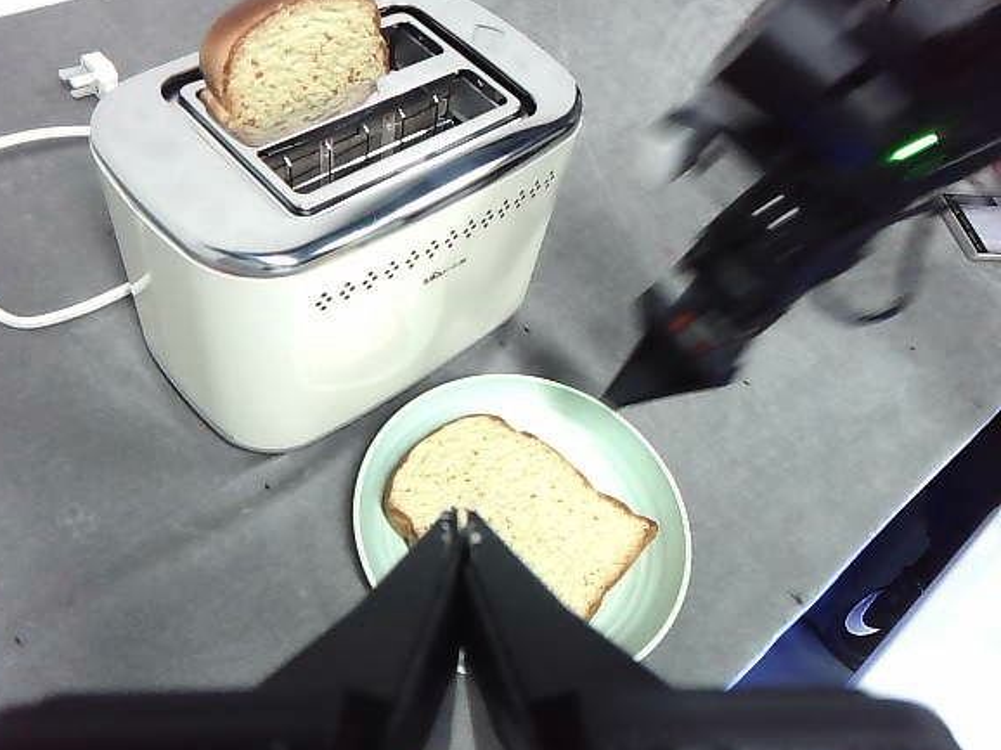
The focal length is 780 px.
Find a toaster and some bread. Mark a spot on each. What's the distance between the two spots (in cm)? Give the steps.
Toaster: pixel (310, 269), depth ≈ 35.2 cm
Bread: pixel (579, 537), depth ≈ 47.2 cm
Gap in the image plane ≈ 20.0 cm
Depth gap = 47.2 - 35.2 = 12.0 cm
Straight-line distance = √(gap in the image plane² + depth gap²) = √(20.0² + 12.0²) = 23.3 cm
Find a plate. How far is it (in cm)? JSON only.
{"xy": [598, 442], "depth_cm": 51.7}
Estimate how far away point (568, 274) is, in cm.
61.5
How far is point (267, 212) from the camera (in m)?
0.355
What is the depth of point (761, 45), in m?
0.292
